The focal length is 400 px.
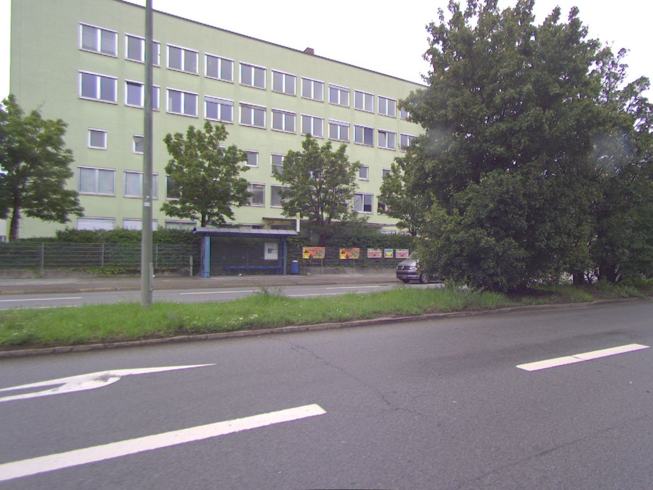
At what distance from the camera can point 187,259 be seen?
23207 mm

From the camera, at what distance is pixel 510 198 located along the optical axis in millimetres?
9598

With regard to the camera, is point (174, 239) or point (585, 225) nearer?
point (585, 225)

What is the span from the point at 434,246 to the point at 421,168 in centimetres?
231

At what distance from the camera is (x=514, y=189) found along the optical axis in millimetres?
9419

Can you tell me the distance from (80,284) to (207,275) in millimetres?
5922

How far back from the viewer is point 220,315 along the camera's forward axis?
269 inches

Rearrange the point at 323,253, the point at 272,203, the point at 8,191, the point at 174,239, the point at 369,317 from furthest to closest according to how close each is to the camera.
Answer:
the point at 272,203 > the point at 323,253 > the point at 174,239 > the point at 8,191 > the point at 369,317

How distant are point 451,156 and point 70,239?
767 inches

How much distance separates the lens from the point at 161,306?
6.96 m

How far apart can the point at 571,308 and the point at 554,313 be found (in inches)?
46.1

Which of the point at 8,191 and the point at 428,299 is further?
the point at 8,191

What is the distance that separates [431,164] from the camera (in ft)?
33.2

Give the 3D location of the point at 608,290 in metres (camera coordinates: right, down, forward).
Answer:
(8.97, 1.37, 12.29)

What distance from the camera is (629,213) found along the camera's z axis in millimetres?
12780

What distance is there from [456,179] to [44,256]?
1999 cm

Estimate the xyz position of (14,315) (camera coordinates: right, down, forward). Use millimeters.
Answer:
(-4440, 960, 5992)

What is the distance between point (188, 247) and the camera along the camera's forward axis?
2345 centimetres

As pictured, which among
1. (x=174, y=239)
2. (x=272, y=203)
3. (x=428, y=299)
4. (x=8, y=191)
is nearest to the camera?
(x=428, y=299)

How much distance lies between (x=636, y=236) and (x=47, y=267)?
82.2 feet

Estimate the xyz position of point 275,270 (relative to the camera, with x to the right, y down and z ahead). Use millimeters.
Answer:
(-3098, 1484, 24994)

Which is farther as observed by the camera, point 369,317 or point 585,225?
point 585,225

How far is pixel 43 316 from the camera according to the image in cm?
620
